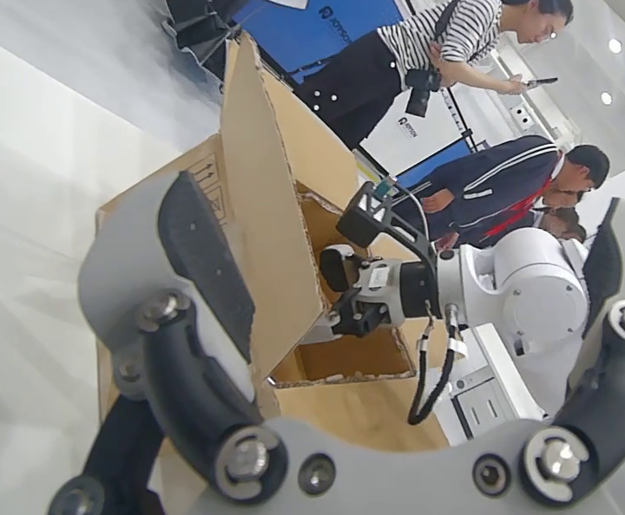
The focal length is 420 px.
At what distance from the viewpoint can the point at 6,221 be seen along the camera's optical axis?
392mm

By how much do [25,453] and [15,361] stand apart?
65 millimetres

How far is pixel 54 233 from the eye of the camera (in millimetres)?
424

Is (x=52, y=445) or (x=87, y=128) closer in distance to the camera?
(x=52, y=445)

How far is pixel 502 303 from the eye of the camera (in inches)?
14.07

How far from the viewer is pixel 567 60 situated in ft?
13.154

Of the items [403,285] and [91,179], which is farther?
[91,179]

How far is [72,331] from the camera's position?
0.404 meters

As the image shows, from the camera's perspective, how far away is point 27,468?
33.6 centimetres

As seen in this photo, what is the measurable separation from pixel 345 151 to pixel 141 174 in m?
0.286

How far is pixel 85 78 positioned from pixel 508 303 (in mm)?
1653

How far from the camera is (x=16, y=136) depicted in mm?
427

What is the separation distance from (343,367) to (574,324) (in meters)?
0.298

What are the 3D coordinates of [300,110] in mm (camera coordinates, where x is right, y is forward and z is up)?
(-18, 545, 194)

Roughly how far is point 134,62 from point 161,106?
20.8 centimetres

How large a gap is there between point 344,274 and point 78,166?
30.3cm

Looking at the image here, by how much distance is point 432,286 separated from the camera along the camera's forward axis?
385 millimetres

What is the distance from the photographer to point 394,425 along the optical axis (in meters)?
0.418

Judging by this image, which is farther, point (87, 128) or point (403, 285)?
point (87, 128)

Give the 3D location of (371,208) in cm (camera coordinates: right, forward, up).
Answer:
(5.1, 36.3, 4.2)

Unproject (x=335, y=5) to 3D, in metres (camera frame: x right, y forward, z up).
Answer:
(0.121, 2.621, 1.711)
